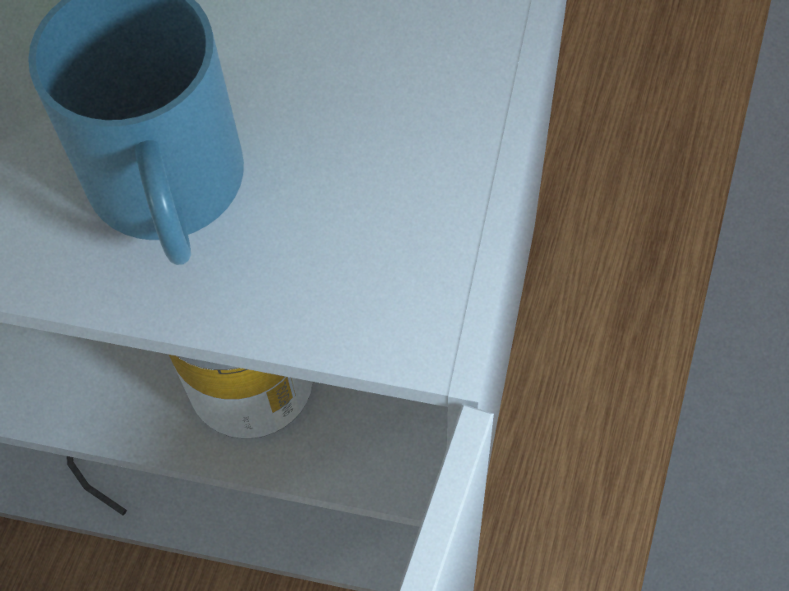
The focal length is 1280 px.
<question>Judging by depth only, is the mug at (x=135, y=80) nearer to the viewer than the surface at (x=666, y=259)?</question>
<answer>yes</answer>
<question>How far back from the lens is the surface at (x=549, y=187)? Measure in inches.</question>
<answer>~41.5 inches</answer>
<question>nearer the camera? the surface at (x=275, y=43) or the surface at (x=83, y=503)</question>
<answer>the surface at (x=275, y=43)</answer>
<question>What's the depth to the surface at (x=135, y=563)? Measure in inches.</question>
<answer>~36.3 inches</answer>
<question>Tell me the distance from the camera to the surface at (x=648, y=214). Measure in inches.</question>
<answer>~40.9 inches</answer>
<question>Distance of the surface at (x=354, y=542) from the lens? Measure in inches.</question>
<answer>~35.9 inches</answer>
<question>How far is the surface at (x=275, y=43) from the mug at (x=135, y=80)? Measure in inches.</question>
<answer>~3.0 inches</answer>
